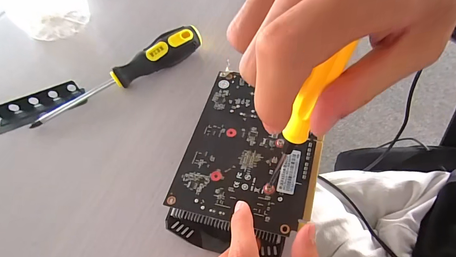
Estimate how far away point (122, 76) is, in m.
0.292
